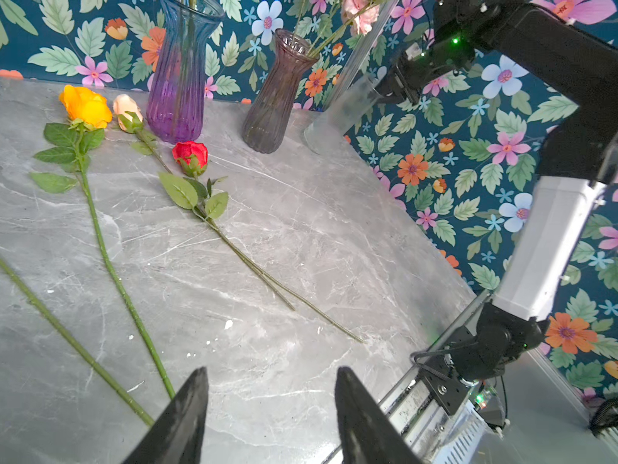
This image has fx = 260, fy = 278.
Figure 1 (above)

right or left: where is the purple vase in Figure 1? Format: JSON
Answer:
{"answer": "left"}
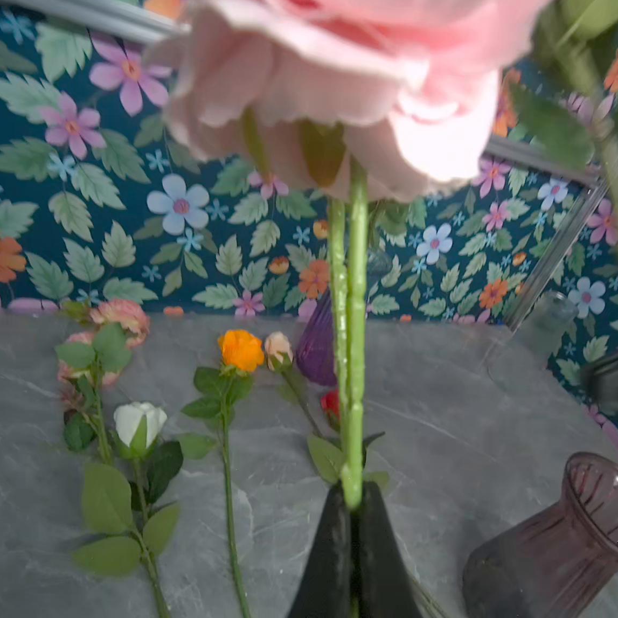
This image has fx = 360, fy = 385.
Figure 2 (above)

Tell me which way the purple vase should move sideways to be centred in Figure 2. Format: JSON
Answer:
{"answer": "left"}
